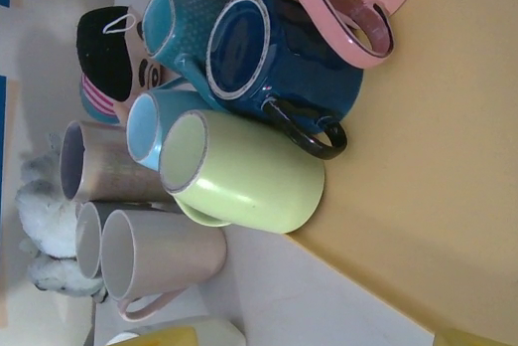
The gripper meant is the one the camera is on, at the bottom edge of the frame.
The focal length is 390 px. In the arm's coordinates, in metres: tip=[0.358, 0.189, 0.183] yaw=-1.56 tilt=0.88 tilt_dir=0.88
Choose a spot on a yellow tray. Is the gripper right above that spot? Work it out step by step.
Yellow tray: at (475, 203)
Where the gripper would land: (516, 280)
Gap right in the picture ≈ -0.022 m
Gap up in the picture ≈ 0.044 m
Picture right, in the arm's axes = (cos(yaw), sin(yaw)) = (cos(-1.56), sin(-1.56)) = (0.011, -1.000)
Picture up, in the arm's axes = (-sin(yaw), cos(yaw)) = (1.000, 0.011)
Move = gap right × picture right + gap up × picture up = -0.022 × (0.011, -1.000) + 0.044 × (1.000, 0.011) = (0.044, 0.022) m
Goal = tip + move = (0.358, 0.189) + (0.044, 0.022) = (0.402, 0.211) m
Distance to move = √(0.044² + 0.022²) = 0.049 m
Lined up (within 0.02 m)? 0.049 ≥ 0.02, so no
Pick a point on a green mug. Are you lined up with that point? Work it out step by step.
Green mug: at (230, 170)
Where the gripper would land: (516, 280)
Gap right in the picture ≈ -0.144 m
Gap up in the picture ≈ 0.065 m
Picture right, in the arm's axes = (cos(yaw), sin(yaw)) = (cos(-1.56), sin(-1.56)) = (0.011, -1.000)
Picture up, in the arm's axes = (-sin(yaw), cos(yaw)) = (1.000, 0.011)
Move = gap right × picture right + gap up × picture up = -0.144 × (0.011, -1.000) + 0.065 × (1.000, 0.011) = (0.063, 0.145) m
Goal = tip + move = (0.358, 0.189) + (0.063, 0.145) = (0.421, 0.334) m
Distance to move = √(0.063² + 0.145²) = 0.158 m
Lined up (within 0.02 m)? 0.158 ≥ 0.02, so no
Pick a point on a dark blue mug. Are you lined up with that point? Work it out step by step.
Dark blue mug: at (273, 71)
Where the gripper would land: (516, 280)
Gap right in the picture ≈ -0.116 m
Gap up in the picture ≈ 0.126 m
Picture right, in the arm's axes = (cos(yaw), sin(yaw)) = (cos(-1.56), sin(-1.56)) = (0.011, -1.000)
Picture up, in the arm's axes = (-sin(yaw), cos(yaw)) = (1.000, 0.011)
Move = gap right × picture right + gap up × picture up = -0.116 × (0.011, -1.000) + 0.126 × (1.000, 0.011) = (0.125, 0.117) m
Goal = tip + move = (0.358, 0.189) + (0.125, 0.117) = (0.483, 0.306) m
Distance to move = √(0.125² + 0.117²) = 0.171 m
Lined up (within 0.02 m)? 0.171 ≥ 0.02, so no
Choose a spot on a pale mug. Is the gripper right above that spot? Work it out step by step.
Pale mug: at (156, 253)
Where the gripper would land: (516, 280)
Gap right in the picture ≈ -0.266 m
Gap up in the picture ≈ 0.005 m
Picture right, in the arm's axes = (cos(yaw), sin(yaw)) = (cos(-1.56), sin(-1.56)) = (0.011, -1.000)
Picture up, in the arm's axes = (-sin(yaw), cos(yaw)) = (1.000, 0.011)
Move = gap right × picture right + gap up × picture up = -0.266 × (0.011, -1.000) + 0.005 × (1.000, 0.011) = (0.002, 0.266) m
Goal = tip + move = (0.358, 0.189) + (0.002, 0.266) = (0.360, 0.455) m
Distance to move = √(0.002² + 0.266²) = 0.266 m
Lined up (within 0.02 m)? 0.266 ≥ 0.02, so no
